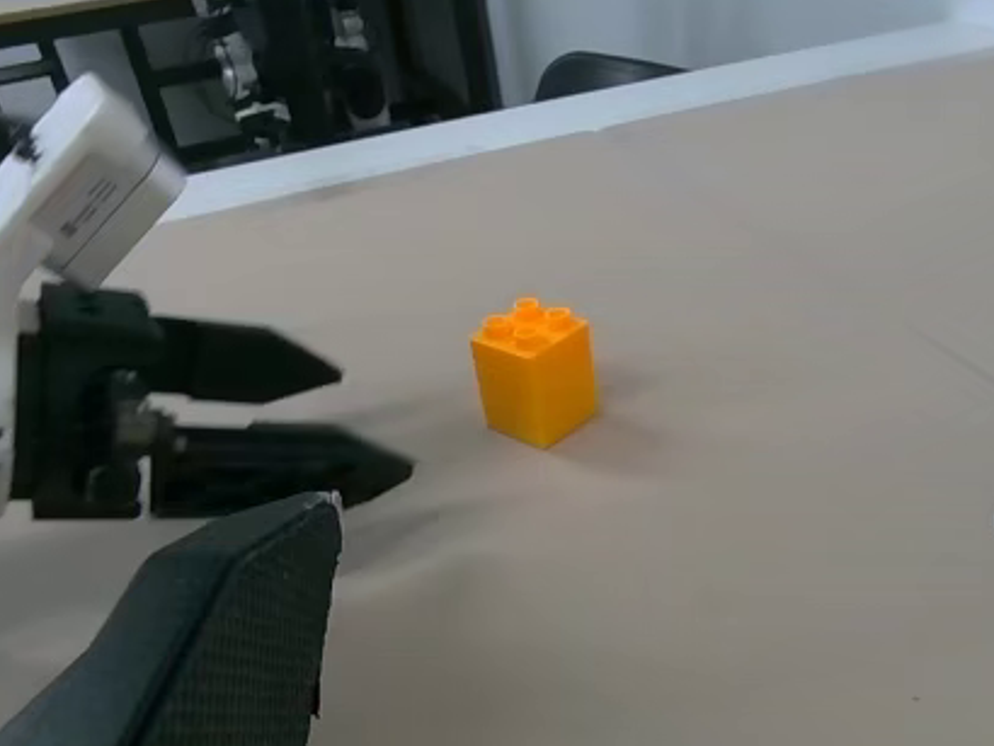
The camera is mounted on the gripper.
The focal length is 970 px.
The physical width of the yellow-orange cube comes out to 4 centimetres.
